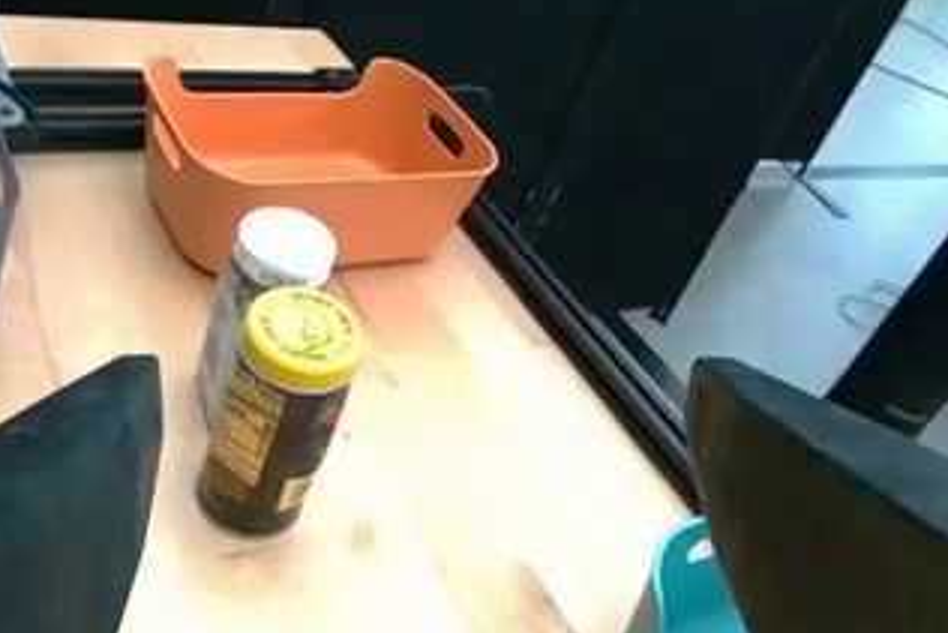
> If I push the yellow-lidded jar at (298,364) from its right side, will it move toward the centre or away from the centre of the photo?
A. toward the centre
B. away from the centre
B
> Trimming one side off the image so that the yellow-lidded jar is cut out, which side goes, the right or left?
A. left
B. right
A
